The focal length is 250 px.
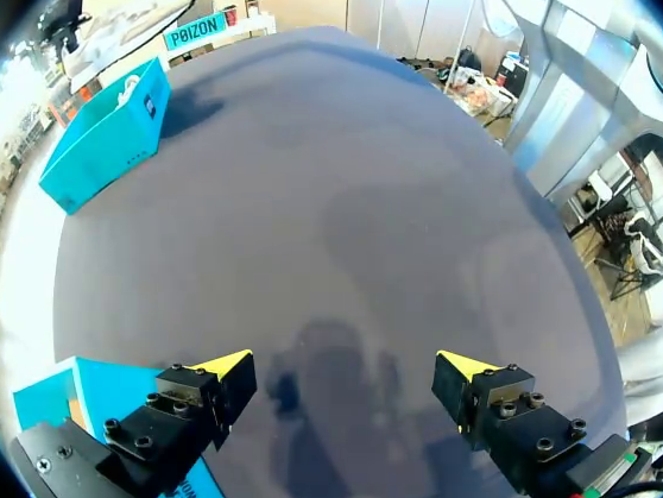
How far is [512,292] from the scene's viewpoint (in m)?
0.263

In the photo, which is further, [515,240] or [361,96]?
[361,96]

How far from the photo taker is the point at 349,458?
0.622 ft

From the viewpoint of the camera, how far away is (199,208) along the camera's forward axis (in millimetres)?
325

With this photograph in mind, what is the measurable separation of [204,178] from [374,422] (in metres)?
0.401

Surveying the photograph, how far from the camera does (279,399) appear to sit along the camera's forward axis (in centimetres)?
21.9

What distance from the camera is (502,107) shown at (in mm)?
1602

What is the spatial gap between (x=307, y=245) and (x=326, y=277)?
0.151ft

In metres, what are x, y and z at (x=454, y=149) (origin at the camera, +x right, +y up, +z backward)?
(0.211, 0.177, -0.376)

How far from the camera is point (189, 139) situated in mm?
402

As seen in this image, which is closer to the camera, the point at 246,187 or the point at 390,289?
the point at 390,289

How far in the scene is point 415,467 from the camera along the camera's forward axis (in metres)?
0.179

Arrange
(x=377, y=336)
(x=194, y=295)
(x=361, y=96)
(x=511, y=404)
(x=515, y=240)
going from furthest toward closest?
(x=361, y=96) → (x=515, y=240) → (x=194, y=295) → (x=377, y=336) → (x=511, y=404)

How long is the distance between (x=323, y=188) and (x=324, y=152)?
73mm

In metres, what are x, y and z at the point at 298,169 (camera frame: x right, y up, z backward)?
(-0.048, 0.115, -0.350)

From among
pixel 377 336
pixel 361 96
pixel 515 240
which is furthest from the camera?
pixel 361 96

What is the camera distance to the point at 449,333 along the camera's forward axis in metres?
0.246

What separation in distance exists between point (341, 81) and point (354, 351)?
54.0 centimetres

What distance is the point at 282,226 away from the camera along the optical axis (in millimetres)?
308

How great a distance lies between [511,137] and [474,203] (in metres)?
0.584

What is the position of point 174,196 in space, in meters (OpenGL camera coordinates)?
(-0.251, 0.085, -0.338)

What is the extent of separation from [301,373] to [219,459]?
0.149 metres

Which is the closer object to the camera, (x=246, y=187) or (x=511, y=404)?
(x=511, y=404)
